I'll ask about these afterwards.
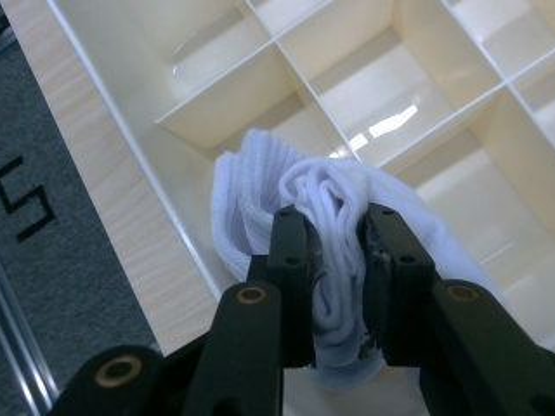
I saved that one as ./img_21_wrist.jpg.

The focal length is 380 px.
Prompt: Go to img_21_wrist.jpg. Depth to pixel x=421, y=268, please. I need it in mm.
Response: 73 millimetres

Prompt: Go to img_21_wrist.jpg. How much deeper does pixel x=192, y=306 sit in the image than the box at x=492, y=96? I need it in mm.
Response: 66 millimetres

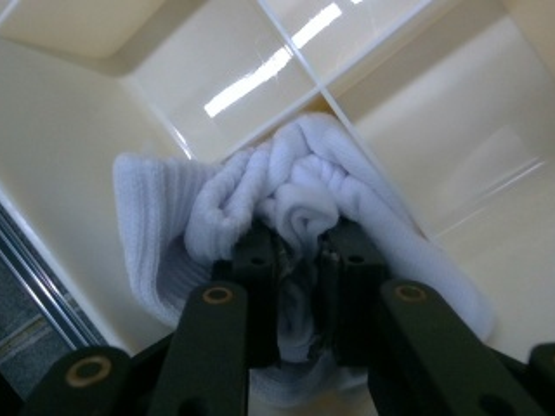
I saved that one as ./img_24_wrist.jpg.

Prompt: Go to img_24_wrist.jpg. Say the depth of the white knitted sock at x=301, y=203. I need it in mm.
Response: 90 millimetres

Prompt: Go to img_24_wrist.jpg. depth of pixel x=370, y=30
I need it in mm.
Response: 121 millimetres

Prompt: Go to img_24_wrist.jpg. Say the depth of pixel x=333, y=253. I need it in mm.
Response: 83 millimetres

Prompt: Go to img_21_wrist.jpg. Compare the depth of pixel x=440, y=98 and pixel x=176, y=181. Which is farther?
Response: pixel x=440, y=98

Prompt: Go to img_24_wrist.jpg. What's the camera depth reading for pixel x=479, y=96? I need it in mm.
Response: 120 millimetres

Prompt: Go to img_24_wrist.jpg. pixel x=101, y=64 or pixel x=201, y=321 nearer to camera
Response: pixel x=201, y=321

